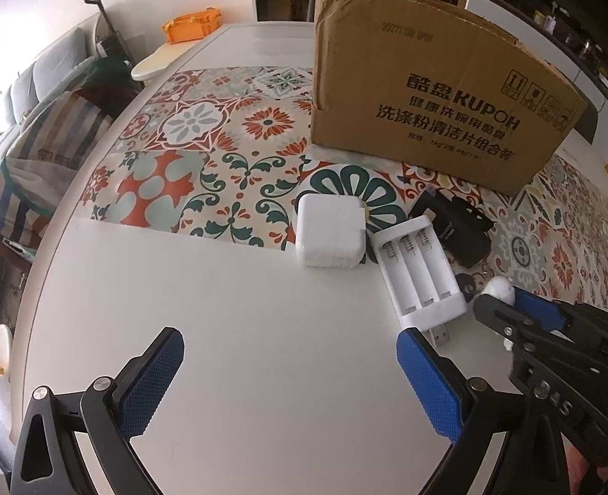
(1) Judging from the image, how far is the cardboard box @ [441, 91] from the white table @ [251, 349]? Reply in plain English.
Solution: Around 226 mm.
(2) Judging from the image, how far is point [260, 219] from point [90, 265]? Reply in plain English.
Solution: Around 165 mm.
(3) Judging from the image, how far is point [485, 131] from point [410, 248]? Reply in plain English.
Solution: Around 124 mm.
(4) Judging from the image, how far is point [289, 202] from point [105, 352]? Reply in plain English.
Solution: Around 194 mm.
(5) I want to know how far point [410, 248] is from the camera. Reply in plain English.
Solution: 177 mm.
(6) please estimate depth for point [485, 131]
Reply in plain English.
Solution: 162 mm or so.
(7) distance camera the white table @ [251, 349]
Reply in plain English.
Solution: It's 157 mm away.
(8) How much distance separates the camera from the cardboard box @ [441, 91]? Reply in plain English.
Solution: Its depth is about 146 mm.
